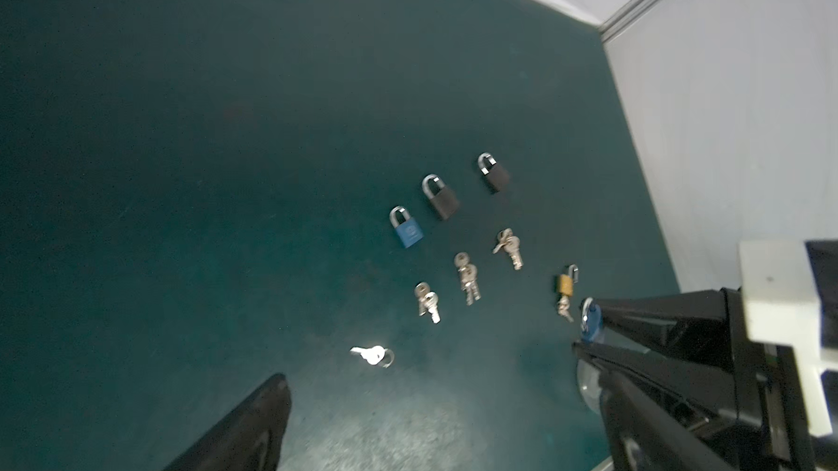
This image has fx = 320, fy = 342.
depth from camera for the padlock at 444,200
In cm, please. Answer in JSON. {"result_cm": 37.6}
Does the TCP fall short of the lock at 497,175 after 21 cm along its heading? Answer in JSON. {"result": true}
Does the lock at 497,175 lie on the left-hand or right-hand side of the gripper? Answer in JSON. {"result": "right"}
How far to the left or right of where the gripper is pointing is the padlock at 444,200, in cm? Answer in JSON. Count right as positive. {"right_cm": 0.6}
